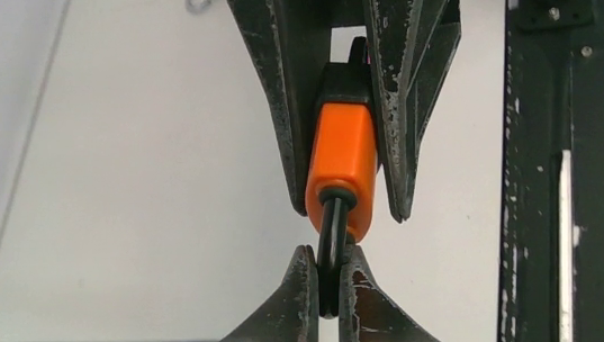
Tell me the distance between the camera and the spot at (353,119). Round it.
14 cm
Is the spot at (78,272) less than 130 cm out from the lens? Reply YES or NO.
YES
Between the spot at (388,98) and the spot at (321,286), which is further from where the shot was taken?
the spot at (388,98)
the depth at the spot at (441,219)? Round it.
48 cm
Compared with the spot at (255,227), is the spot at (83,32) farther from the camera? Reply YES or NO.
YES
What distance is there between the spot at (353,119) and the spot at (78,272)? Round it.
63 cm
